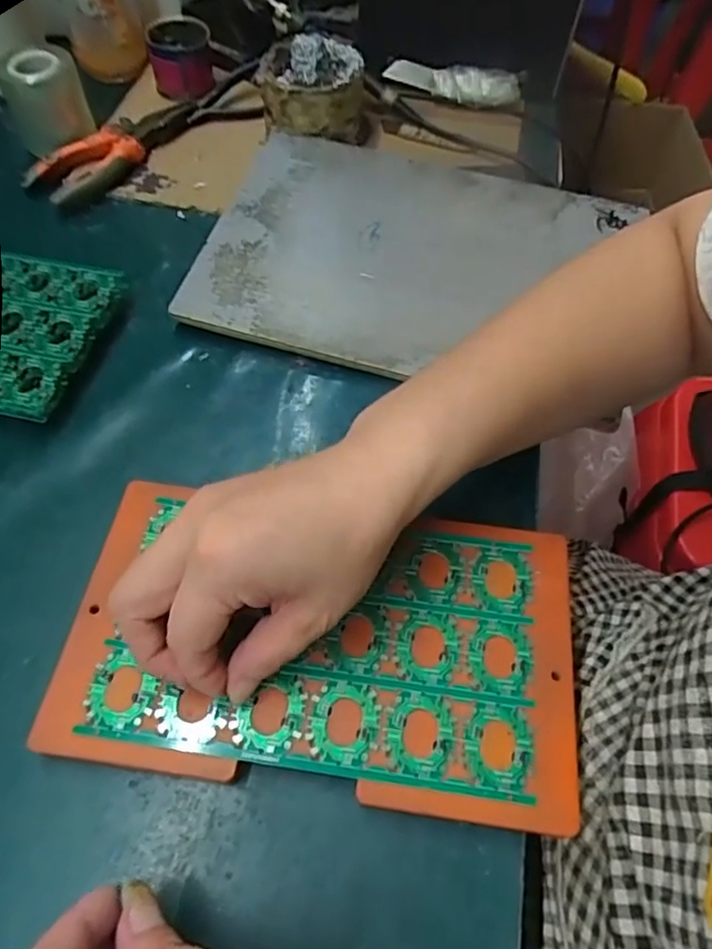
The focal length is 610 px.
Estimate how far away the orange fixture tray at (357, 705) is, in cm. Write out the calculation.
Opposite edges: (65, 639), (577, 722)
Actual span parallel to the image plane ~ 25.1 cm
Span in the image = sqrt((577 - 65)**2 + (722 - 639)**2) = 519 px
Depth = focal length * actual span / span in the image = 610 * 25.1 / 519 = 29.5 cm
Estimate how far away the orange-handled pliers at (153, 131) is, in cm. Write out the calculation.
Opposite edges: (22, 187), (255, 70)
Actual span parallel to the image plane ~ 21.8 cm
Span in the image = sqrt((255 - 22)**2 + (187 - 70)**2) = 261 px
Depth = focal length * actual span / span in the image = 610 * 21.8 / 261 = 51.0 cm
